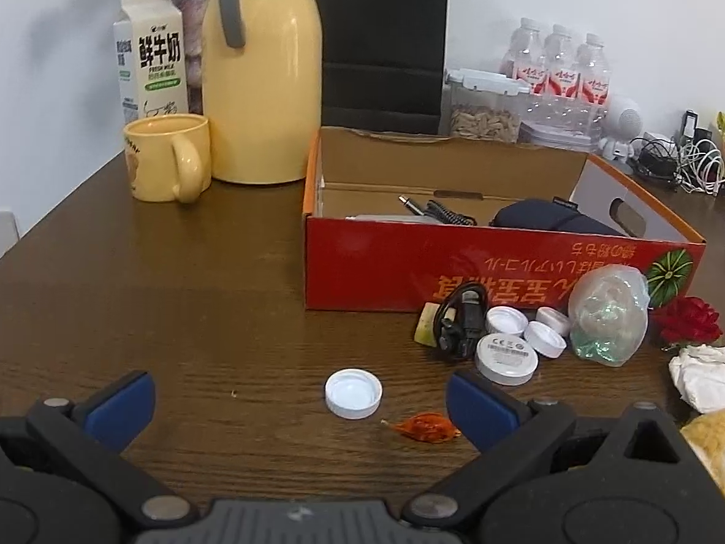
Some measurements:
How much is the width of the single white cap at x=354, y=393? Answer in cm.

Around 3.1cm

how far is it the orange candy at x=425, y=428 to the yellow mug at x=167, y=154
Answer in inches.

Around 14.2in

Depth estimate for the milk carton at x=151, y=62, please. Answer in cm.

Around 52.4cm

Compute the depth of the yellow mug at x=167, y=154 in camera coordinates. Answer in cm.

Around 44.6cm

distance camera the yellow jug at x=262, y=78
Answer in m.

Around 0.456m

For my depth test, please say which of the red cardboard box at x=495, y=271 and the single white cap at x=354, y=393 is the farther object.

The red cardboard box

